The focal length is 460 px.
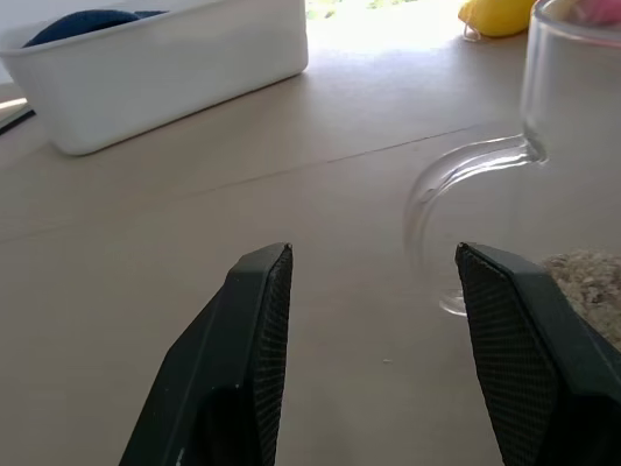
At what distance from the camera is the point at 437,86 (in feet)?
1.168

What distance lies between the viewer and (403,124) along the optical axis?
31.1cm

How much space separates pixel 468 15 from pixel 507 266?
1.460ft

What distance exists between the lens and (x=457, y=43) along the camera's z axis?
1.456 feet

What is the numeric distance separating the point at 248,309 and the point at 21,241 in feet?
0.773

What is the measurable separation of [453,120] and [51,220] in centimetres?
25.5

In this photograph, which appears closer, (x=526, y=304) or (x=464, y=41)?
(x=526, y=304)

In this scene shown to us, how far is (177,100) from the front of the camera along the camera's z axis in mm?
373

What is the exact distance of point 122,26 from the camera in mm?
325

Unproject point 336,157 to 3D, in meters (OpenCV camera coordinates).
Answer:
(0.016, -0.046, 0.281)

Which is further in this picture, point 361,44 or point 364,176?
point 361,44

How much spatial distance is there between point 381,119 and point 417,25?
0.257m

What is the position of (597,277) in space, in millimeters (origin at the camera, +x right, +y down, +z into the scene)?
(91, 14, 141)

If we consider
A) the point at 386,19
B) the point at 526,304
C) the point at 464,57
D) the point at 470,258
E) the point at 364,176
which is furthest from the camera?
the point at 386,19

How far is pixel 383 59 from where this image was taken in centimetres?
43.1

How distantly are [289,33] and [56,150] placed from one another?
215 mm

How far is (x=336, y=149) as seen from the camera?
0.290 metres

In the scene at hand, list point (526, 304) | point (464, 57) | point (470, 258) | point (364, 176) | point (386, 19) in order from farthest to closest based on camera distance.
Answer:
point (386, 19) → point (464, 57) → point (364, 176) → point (470, 258) → point (526, 304)

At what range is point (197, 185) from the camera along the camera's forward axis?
27.8cm

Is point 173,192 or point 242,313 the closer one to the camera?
point 242,313

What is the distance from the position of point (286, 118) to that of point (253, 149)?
0.175ft

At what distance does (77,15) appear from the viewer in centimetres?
33.4

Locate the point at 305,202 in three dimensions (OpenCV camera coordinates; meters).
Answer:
(-0.002, -0.017, 0.246)
